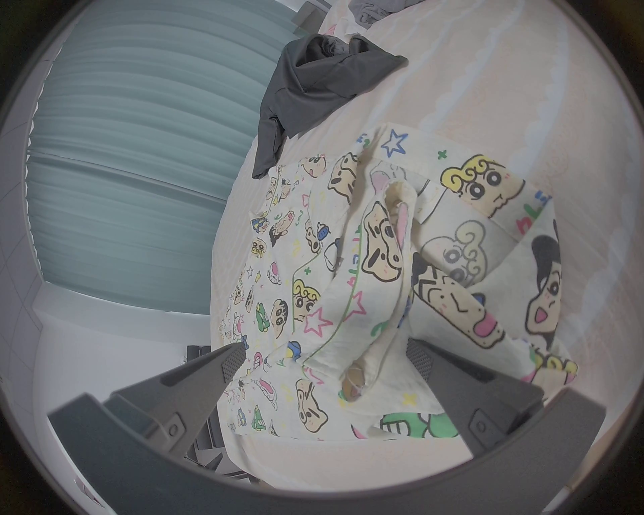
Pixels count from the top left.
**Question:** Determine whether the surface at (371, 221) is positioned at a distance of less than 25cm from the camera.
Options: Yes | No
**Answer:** Yes

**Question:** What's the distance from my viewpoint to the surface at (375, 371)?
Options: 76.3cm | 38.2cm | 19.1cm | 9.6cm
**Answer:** 9.6cm

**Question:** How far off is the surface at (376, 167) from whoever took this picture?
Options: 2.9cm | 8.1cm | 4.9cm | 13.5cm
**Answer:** 13.5cm

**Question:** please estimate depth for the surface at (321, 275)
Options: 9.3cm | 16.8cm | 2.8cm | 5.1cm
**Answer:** 16.8cm

